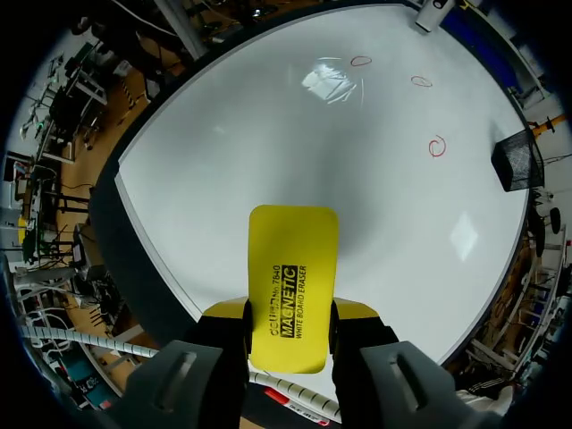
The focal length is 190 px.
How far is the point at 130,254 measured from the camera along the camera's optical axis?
192 millimetres

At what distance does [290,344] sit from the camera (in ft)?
0.28

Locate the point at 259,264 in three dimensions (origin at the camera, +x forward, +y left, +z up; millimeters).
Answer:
(91, 15, -22)

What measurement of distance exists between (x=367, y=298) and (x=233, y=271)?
0.462 feet

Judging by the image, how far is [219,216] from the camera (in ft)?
0.61

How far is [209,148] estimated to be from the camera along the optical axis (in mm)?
189

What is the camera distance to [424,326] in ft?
0.53

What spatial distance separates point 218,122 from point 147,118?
5.93 inches

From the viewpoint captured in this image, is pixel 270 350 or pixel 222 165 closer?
pixel 270 350

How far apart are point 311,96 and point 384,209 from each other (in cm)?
14.9

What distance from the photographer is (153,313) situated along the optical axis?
18.7cm

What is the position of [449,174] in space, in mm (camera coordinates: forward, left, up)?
(168, -198, 55)

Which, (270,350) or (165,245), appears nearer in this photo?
(270,350)

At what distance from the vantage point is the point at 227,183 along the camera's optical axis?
18.5 cm

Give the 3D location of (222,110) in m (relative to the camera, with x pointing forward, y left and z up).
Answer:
(0.190, 0.082, 0.131)

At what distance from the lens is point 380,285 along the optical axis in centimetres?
17.0

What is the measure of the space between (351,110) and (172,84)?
0.923 feet

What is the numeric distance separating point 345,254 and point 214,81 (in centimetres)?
27.4

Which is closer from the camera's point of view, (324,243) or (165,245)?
(324,243)

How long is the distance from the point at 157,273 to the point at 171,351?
0.19 meters

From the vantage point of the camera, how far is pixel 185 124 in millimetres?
193
